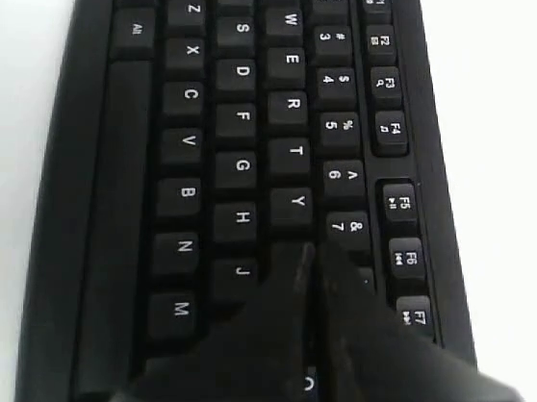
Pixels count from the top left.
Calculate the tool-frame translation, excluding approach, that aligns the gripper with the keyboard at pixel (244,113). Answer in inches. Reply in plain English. To center the keyboard at pixel (244,113) on the tool axis, the gripper moves 0.9 in to the left and 1.3 in up.
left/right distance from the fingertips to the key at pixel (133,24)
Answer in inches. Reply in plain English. Measured sideways from the fingers, the position of the key at pixel (133,24) is 2.7 in to the left.
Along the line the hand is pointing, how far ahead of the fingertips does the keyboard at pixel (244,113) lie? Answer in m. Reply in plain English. In the pointing direction, the distance still to close between the jaws and the keyboard at pixel (244,113) is 0.068 m.
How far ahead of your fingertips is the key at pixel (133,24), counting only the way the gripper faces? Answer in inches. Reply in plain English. Counting only the direction the gripper points, the key at pixel (133,24) is ahead of the jaw tips by 3.6 in.
